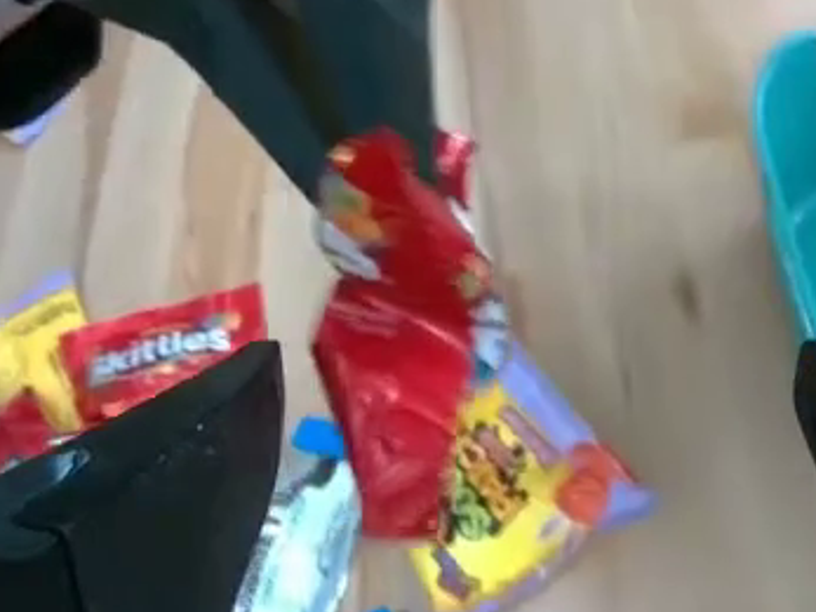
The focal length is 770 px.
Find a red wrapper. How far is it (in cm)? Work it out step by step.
Position in the image: (130, 354)
Edge pixels: (71, 380), (262, 319)
Span in the image = √((262 − 71)² + (380 − 319)²) = 201 px
Physical span ≈ 7.7 cm
Distance from the camera = focal length × physical span / span in the image = 770 × 7.7 / 201 = 29.5 cm
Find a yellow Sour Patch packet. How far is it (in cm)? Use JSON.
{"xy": [1, 349], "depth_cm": 31.8}
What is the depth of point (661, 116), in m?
0.323
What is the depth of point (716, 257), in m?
0.286
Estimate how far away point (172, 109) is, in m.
0.384
